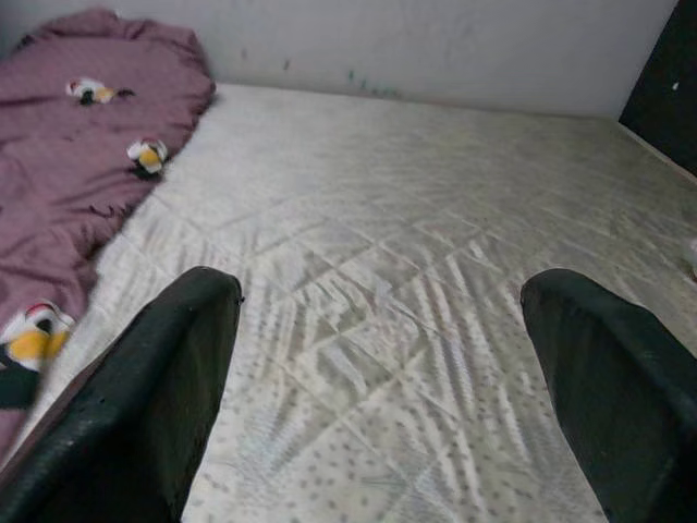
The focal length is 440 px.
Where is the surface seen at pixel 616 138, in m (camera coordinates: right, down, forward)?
(0.742, -0.327, 1.226)

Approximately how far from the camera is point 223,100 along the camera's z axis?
44.36 inches

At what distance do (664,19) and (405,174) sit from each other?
0.897 m

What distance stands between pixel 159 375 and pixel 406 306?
1.854 feet

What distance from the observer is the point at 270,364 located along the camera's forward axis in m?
0.516

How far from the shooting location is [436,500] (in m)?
0.415

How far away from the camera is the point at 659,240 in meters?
0.835

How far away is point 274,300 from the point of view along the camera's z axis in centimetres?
59.8

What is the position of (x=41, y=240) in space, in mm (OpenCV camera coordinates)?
(-404, -22, 582)

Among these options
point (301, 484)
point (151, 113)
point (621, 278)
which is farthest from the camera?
point (151, 113)

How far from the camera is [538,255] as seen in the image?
0.750 m

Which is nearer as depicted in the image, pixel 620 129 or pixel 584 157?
pixel 584 157

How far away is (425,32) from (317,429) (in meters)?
1.100

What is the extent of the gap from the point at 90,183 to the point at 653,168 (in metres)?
1.237

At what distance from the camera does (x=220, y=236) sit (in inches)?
27.23

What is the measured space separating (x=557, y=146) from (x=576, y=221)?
37.0cm

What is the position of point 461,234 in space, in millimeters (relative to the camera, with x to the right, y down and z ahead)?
(194, -39, 770)

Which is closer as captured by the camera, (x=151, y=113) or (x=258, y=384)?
(x=258, y=384)

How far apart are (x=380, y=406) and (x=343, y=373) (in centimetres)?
5.9

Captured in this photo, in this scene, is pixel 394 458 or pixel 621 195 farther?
pixel 621 195

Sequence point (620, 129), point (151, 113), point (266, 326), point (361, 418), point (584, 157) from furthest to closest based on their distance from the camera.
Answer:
point (620, 129) > point (584, 157) > point (151, 113) > point (266, 326) > point (361, 418)

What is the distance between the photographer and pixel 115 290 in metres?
0.584

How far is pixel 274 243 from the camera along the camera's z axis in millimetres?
693
